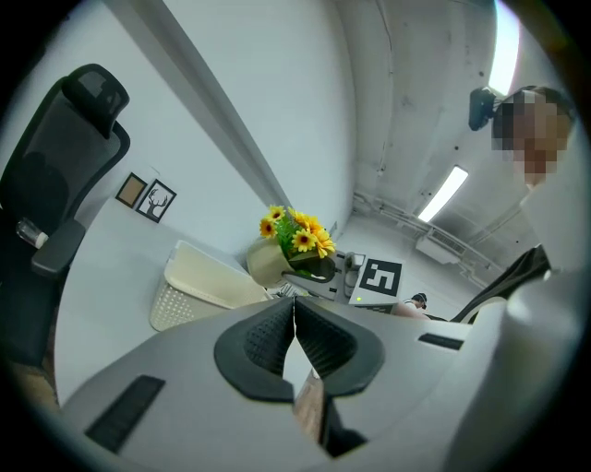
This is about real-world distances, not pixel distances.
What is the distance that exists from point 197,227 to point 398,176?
285.4 cm

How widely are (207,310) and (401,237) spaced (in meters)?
3.76

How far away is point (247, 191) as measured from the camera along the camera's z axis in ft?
3.33

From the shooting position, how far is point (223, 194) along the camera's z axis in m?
0.87

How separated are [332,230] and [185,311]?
2.77 m

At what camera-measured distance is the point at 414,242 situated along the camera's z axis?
267.9cm

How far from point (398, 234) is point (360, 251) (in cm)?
103.1

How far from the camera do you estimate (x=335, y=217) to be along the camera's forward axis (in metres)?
2.57

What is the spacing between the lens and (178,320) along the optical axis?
209 millimetres

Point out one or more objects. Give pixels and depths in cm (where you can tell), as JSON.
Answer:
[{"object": "sunflowers", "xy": [297, 233]}, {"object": "basket", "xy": [199, 281], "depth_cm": 42.8}]

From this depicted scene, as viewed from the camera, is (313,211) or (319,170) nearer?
(319,170)

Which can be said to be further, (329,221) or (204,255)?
(329,221)

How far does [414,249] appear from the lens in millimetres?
2636

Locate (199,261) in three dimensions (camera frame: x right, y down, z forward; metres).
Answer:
(-0.318, 0.099, 0.414)

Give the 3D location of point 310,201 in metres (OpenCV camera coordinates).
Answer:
(0.184, -0.347, 1.547)

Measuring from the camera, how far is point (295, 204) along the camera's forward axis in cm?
133.6

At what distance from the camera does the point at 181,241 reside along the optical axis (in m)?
0.34

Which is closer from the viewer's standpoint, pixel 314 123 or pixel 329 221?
pixel 314 123
